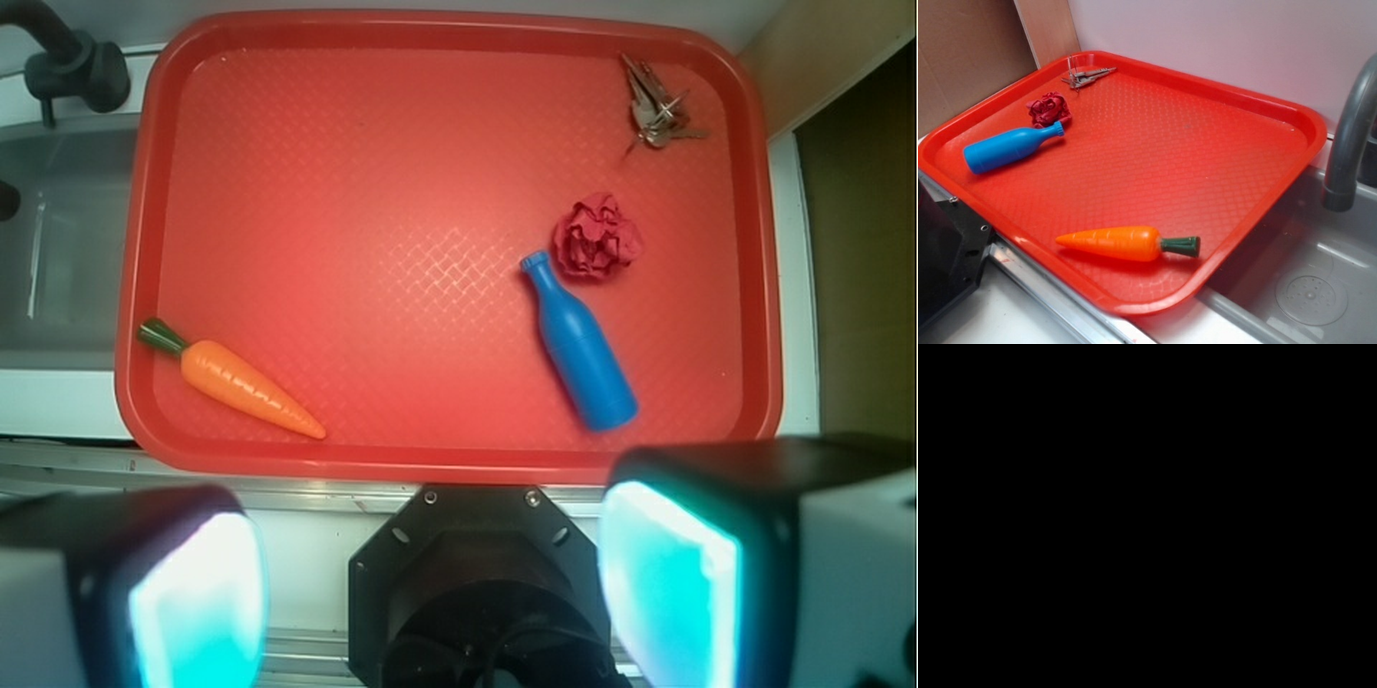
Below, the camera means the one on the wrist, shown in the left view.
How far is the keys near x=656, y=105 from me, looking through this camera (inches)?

12.3 inches

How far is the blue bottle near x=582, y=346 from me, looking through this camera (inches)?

11.0 inches

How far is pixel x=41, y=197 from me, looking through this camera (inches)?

12.3 inches

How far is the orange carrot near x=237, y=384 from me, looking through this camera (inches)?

11.2 inches

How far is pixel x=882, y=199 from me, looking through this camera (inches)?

10.0 inches

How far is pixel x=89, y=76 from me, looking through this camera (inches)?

11.4 inches

